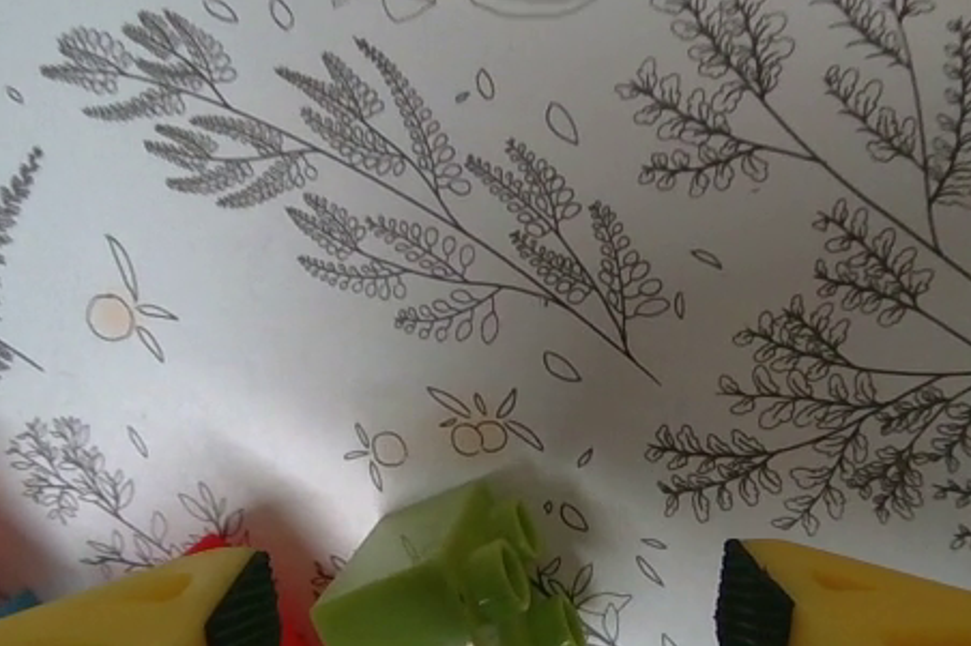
Q: How much should the hand move in the plane perpendicular to the gripper's axis to point right at the lime brick at (441, 638)?
A: 0.7 centimeters to the left and 1.3 centimeters down
